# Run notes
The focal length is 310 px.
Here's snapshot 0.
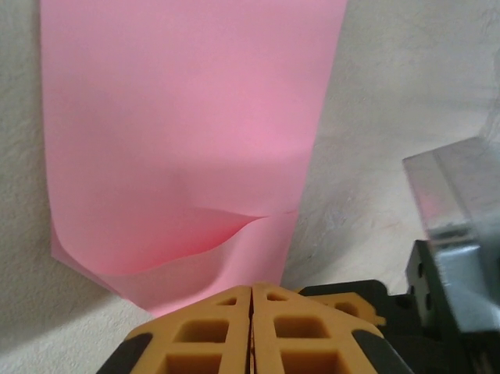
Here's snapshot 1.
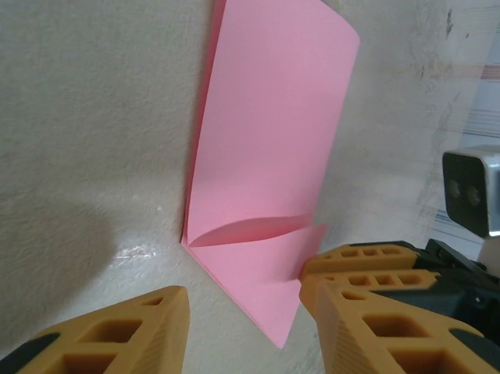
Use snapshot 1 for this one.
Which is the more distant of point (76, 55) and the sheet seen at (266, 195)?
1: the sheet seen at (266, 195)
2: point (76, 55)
1
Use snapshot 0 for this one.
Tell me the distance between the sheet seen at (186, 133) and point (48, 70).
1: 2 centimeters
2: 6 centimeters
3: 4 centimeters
3
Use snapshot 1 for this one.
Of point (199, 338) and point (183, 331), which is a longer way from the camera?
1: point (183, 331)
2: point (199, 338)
2
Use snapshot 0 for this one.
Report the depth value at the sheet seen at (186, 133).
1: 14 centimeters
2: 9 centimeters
2
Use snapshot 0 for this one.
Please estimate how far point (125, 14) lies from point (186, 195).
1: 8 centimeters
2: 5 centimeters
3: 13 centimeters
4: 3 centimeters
2
